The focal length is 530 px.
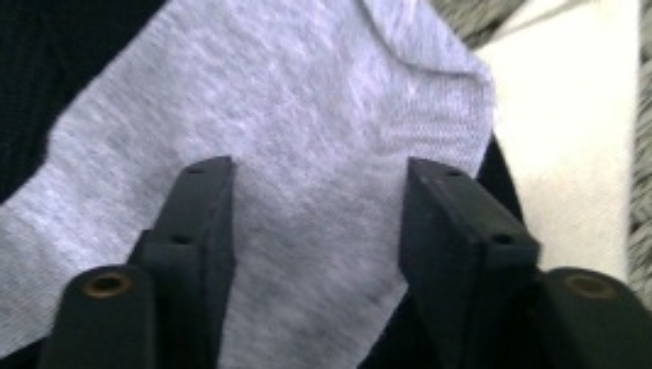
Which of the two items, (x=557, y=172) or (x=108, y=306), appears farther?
(x=557, y=172)

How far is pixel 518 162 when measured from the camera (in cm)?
12.1

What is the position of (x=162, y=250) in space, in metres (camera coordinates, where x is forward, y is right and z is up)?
(0.071, -0.023, -0.009)

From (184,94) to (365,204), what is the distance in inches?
1.56

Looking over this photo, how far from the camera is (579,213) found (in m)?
0.124

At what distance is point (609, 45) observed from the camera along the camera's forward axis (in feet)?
0.403

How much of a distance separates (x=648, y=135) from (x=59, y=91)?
142 mm

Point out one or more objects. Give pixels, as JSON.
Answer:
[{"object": "light grey knitted sock", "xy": [257, 140]}]

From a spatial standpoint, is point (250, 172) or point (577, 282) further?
point (250, 172)

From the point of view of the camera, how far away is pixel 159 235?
0.239ft

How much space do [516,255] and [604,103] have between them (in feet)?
0.217

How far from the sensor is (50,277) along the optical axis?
0.086m

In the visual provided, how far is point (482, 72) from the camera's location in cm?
10.2

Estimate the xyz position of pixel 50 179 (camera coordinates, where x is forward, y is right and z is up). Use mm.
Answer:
(89, -49, 1)

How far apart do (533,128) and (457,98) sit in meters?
0.028

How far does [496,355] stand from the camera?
0.260ft

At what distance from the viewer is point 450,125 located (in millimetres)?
103
